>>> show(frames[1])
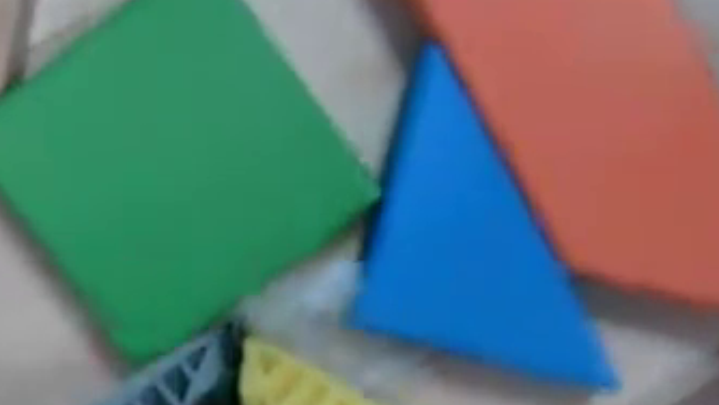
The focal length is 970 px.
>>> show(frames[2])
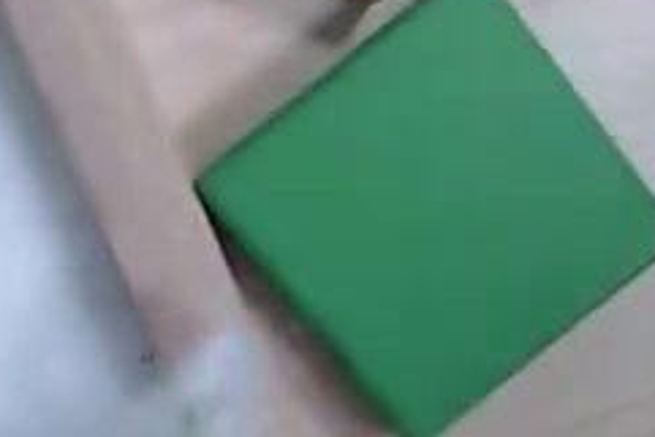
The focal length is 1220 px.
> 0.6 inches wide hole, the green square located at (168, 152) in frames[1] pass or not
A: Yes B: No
B
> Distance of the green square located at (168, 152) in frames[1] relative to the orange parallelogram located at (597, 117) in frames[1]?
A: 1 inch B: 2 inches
B
